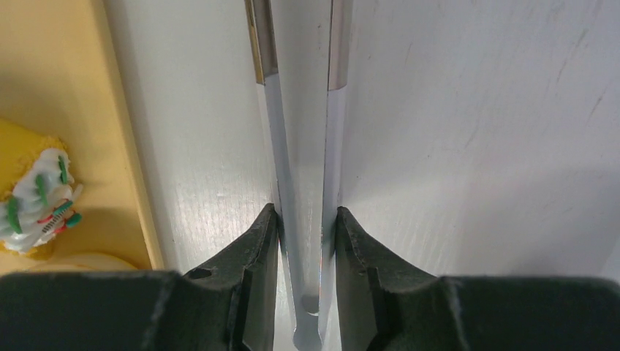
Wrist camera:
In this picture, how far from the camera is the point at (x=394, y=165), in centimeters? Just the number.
14.7
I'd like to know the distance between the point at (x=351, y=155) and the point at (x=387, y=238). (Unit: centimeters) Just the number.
5.3
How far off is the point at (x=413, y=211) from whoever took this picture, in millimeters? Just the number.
159
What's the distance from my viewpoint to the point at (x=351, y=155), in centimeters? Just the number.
14.3
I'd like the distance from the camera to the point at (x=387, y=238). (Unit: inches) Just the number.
6.5
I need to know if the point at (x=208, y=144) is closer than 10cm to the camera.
nope
